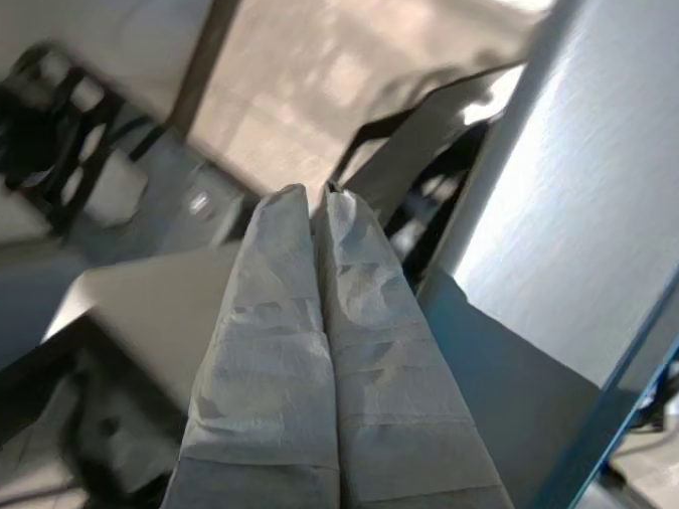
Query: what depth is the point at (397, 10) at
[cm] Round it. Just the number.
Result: 105
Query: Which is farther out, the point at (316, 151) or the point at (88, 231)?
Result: point at (316, 151)
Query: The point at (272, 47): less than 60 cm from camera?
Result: no
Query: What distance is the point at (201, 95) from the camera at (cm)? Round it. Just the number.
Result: 127
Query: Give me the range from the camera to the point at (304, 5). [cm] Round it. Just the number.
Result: 113
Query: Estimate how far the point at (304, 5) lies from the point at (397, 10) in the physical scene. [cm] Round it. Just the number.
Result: 18
